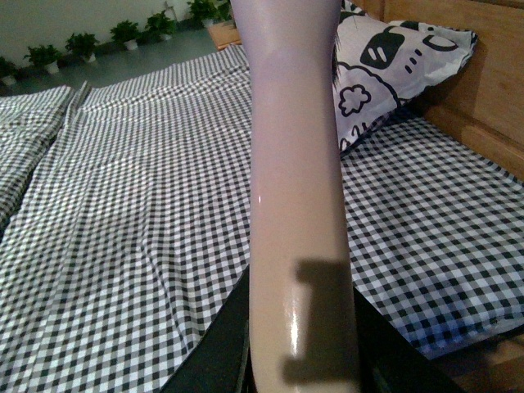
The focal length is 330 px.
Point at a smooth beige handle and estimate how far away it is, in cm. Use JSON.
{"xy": [303, 332], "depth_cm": 6.7}
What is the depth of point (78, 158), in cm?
98.3
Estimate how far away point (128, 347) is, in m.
0.070
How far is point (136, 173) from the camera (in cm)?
84.5
